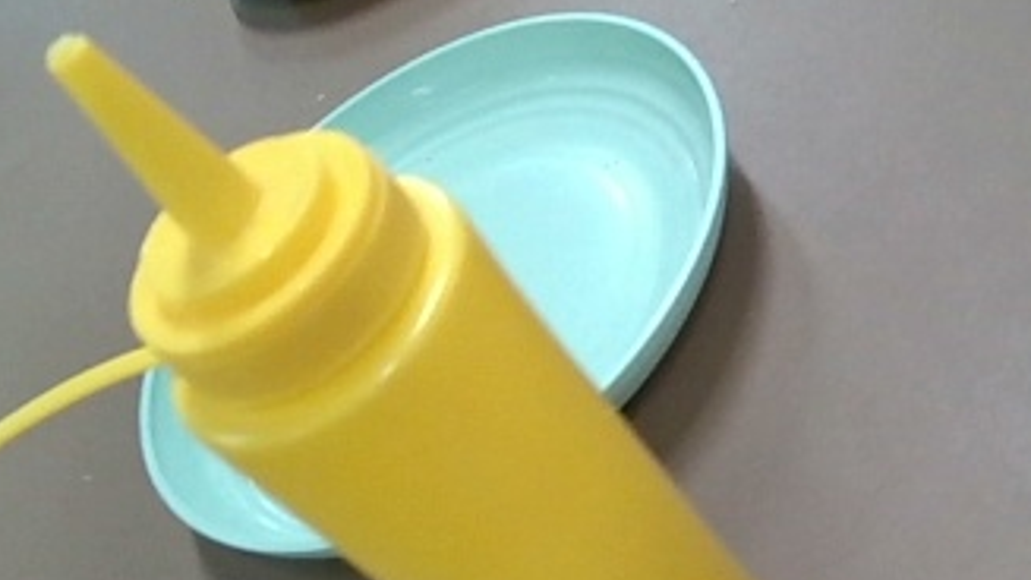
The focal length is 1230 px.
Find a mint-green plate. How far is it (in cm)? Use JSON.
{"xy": [572, 127], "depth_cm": 39.2}
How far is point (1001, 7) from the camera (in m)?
0.349
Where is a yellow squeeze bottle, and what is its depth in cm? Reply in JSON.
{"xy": [364, 360], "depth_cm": 15.0}
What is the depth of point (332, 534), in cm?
17.1
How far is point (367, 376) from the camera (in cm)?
15.0
